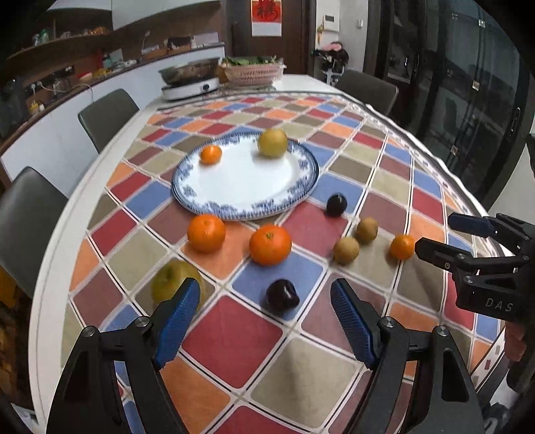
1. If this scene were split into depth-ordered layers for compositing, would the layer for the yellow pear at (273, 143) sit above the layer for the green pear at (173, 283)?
No
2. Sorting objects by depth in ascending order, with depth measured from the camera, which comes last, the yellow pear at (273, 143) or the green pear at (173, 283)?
The yellow pear
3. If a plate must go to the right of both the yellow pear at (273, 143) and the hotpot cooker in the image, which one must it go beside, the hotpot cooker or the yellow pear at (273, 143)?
The yellow pear
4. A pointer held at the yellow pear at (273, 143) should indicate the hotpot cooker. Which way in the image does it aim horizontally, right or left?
Left
